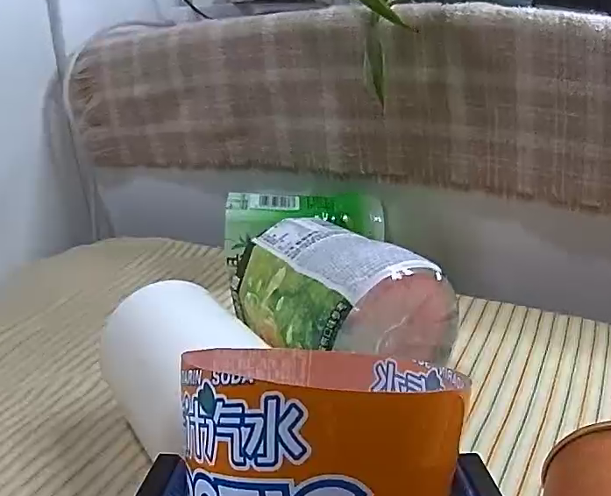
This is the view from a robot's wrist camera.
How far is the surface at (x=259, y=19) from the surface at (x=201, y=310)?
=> Measured point to point, the surface at (x=259, y=19) and the surface at (x=201, y=310) are 27.3 cm apart.
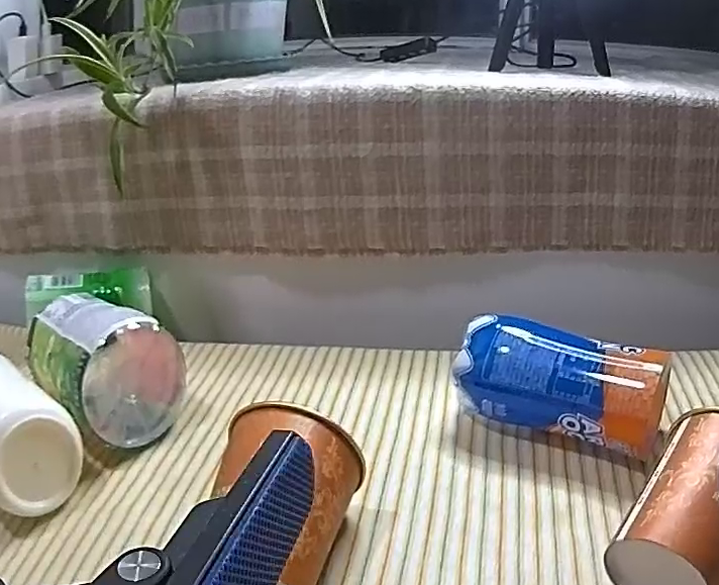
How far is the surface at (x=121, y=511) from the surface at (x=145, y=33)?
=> Measured point to point, the surface at (x=121, y=511) and the surface at (x=145, y=33) are 32.8 cm apart.
